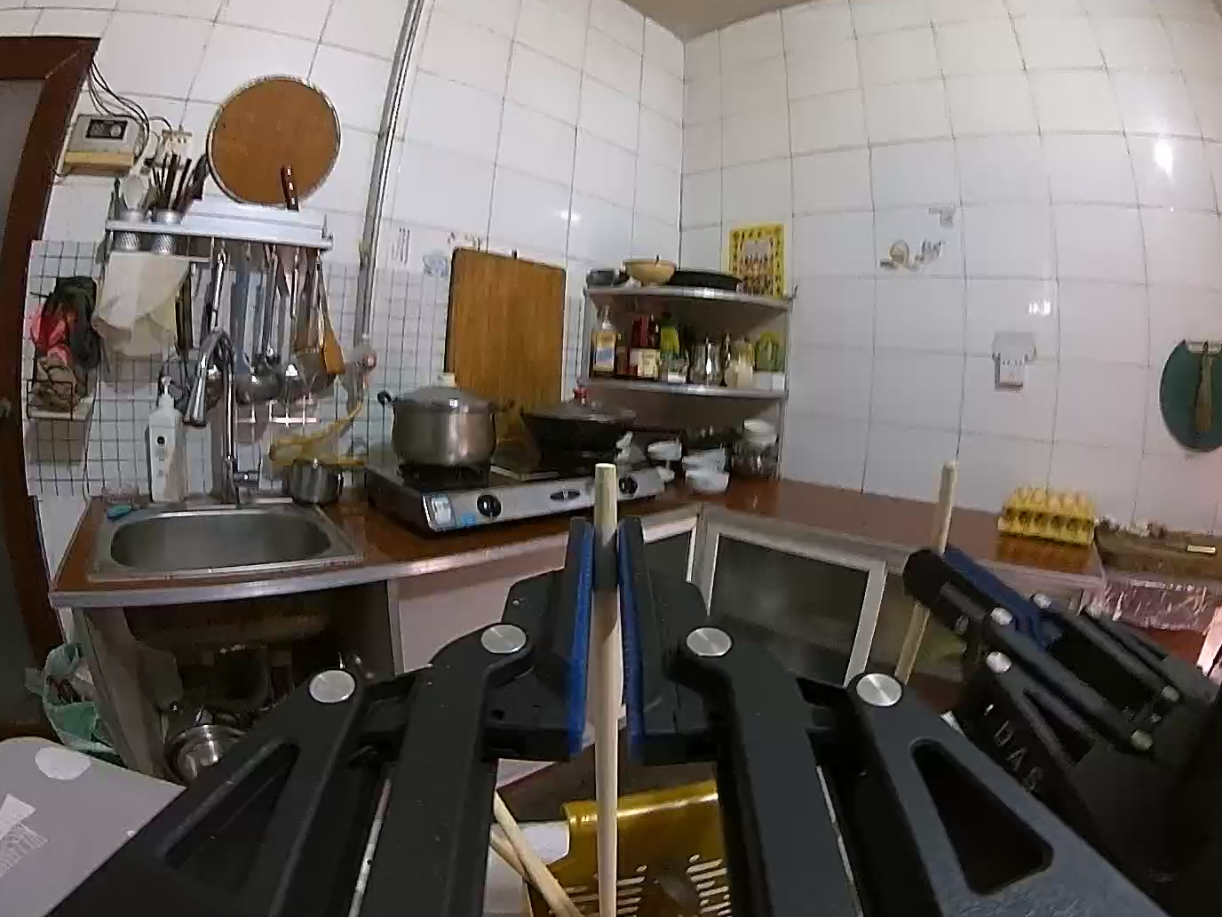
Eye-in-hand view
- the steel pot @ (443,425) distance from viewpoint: 1162 millimetres
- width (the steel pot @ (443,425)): 233 millimetres
